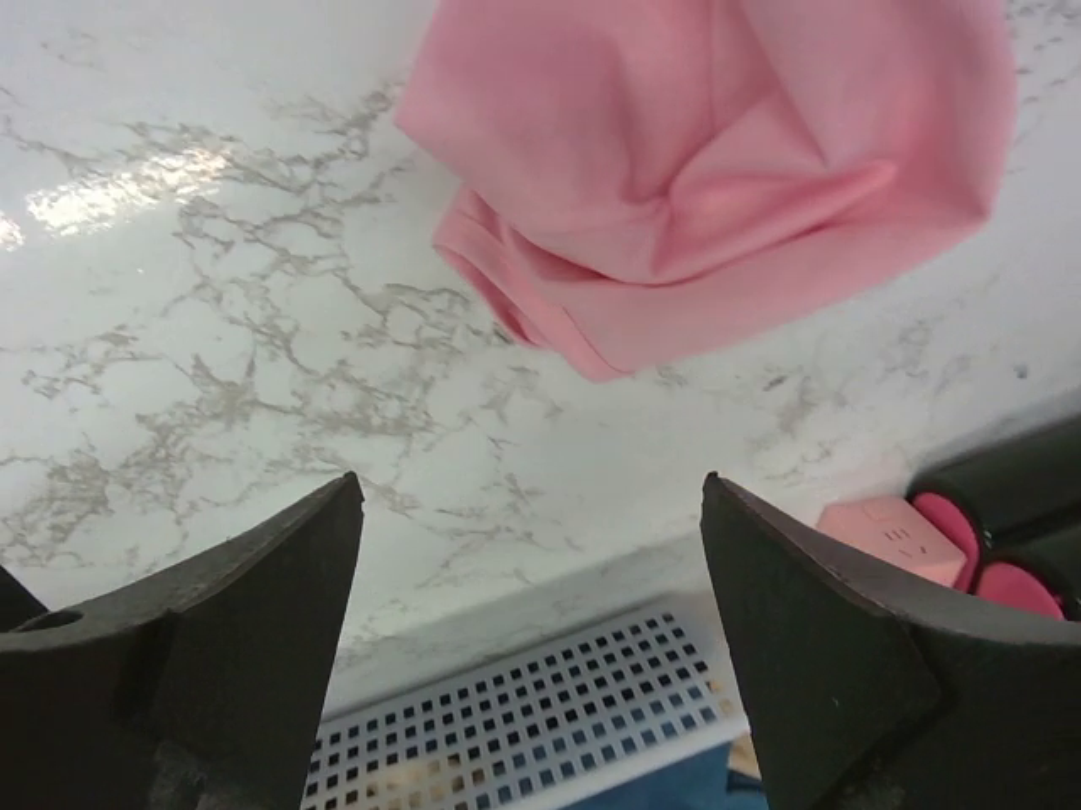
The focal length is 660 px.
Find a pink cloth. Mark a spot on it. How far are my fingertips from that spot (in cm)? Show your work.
Where the fingertips would meet: at (528, 498), depth ≈ 14.9 cm
Pink cloth: at (693, 172), depth ≈ 23.9 cm
Forward = object depth - fingertip depth = 23.9 - 14.9 = 9.0 cm
Right of the fingertips ≈ 5.8 cm
Down from the fingertips ≈ -10.5 cm
Distance = √(forward² + right² + down²) = √(9.0² + 5.8² + (-10.5)²) = 15.0 cm
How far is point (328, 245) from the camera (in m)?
0.239
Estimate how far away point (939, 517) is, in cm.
39.6
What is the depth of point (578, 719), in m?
0.334
